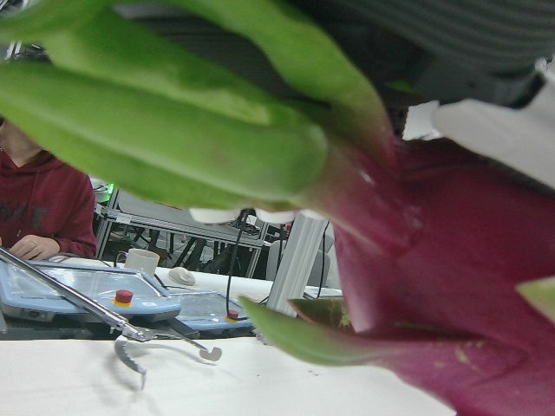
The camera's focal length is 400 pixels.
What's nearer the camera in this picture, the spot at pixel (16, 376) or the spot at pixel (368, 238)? The spot at pixel (368, 238).
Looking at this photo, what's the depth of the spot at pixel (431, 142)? About 10.5 cm.
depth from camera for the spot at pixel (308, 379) About 68.1 cm.
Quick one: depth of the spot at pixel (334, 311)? About 15.4 cm.
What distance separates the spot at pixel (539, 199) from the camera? About 9.3 cm.
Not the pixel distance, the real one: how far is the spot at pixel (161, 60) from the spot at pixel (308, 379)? About 68.3 cm.
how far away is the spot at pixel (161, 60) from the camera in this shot About 8.5 cm.
